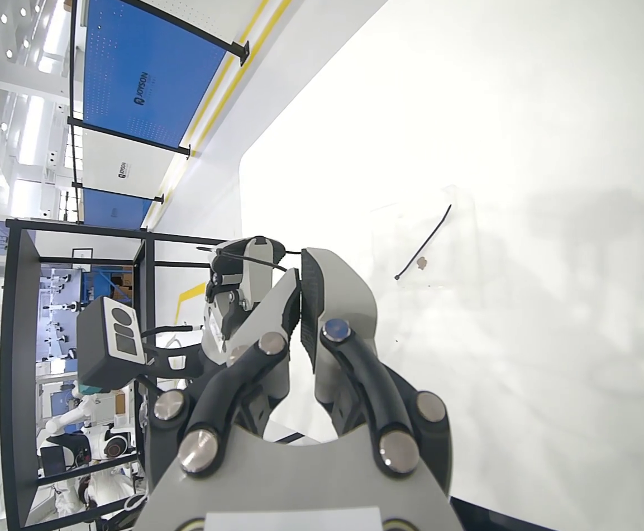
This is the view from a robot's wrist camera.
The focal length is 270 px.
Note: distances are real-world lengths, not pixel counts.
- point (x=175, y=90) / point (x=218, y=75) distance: 16.8 in.
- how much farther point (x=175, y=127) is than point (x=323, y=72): 88.4 in.
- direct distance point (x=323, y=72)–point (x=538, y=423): 22.0 in.
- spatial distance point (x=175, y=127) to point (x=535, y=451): 135.5 in.
